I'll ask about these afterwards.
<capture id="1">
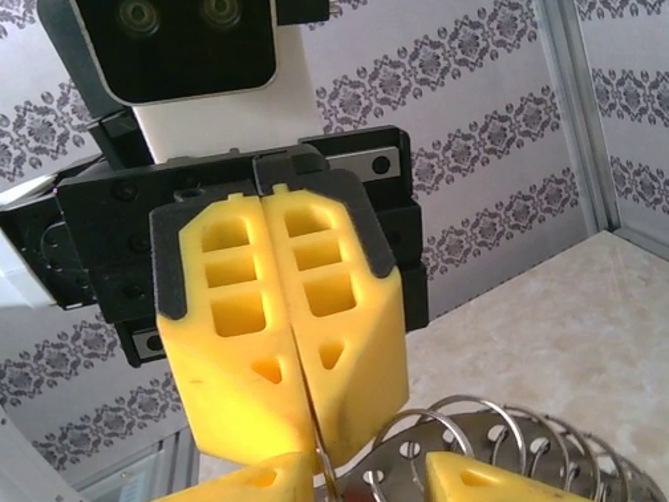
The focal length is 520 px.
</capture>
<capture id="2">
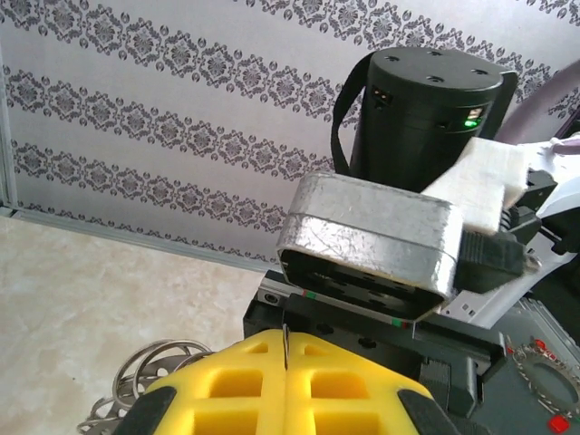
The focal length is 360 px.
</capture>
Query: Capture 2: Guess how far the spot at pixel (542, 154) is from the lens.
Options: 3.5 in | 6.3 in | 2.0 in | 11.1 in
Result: 11.1 in
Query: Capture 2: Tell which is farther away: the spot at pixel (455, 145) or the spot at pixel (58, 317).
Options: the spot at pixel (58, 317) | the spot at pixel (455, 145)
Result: the spot at pixel (58, 317)
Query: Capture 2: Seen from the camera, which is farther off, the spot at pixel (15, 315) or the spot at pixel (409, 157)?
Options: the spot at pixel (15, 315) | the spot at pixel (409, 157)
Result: the spot at pixel (15, 315)
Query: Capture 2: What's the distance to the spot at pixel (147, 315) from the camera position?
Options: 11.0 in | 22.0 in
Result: 22.0 in
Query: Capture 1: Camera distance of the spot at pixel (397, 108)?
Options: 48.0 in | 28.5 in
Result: 28.5 in
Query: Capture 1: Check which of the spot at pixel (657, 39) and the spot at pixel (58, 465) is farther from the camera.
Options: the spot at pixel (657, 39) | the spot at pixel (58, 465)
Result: the spot at pixel (58, 465)
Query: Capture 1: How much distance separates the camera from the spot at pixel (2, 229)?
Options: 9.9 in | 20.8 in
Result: 9.9 in
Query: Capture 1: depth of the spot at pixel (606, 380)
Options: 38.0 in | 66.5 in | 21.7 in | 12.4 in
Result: 21.7 in
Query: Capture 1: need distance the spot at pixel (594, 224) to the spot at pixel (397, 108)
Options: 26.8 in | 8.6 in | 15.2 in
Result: 15.2 in
